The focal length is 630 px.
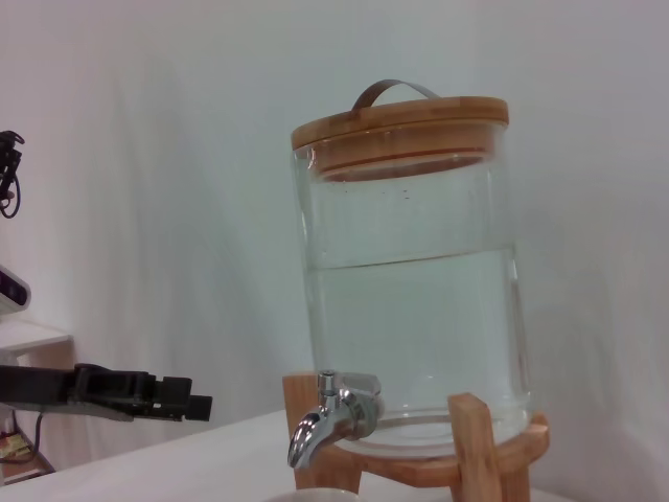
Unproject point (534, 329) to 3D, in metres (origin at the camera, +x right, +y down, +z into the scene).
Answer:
(0.173, 0.068, 0.571)

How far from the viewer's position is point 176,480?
2.340 feet

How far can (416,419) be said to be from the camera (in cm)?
40.6

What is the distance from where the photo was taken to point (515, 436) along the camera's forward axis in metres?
0.41

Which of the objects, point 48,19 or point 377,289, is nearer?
point 377,289

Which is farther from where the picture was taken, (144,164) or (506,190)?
(144,164)

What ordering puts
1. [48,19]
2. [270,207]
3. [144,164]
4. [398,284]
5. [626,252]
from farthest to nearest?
1. [48,19]
2. [144,164]
3. [270,207]
4. [626,252]
5. [398,284]

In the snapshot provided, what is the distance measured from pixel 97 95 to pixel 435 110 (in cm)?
126.0

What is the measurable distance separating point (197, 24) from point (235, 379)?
582mm

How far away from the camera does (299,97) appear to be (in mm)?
822

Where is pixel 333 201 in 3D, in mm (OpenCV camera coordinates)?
(-5, -35, 418)

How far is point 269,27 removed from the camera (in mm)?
858

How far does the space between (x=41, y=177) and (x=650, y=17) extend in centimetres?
191.7

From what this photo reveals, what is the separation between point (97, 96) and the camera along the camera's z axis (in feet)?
4.78

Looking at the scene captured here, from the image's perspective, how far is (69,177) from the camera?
1.74m

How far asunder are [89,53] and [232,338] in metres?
0.82

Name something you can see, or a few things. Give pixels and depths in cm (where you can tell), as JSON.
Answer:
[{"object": "clear jar", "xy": [413, 302]}, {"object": "wooden lid", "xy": [399, 126], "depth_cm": 39.0}]

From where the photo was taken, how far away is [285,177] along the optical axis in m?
0.87
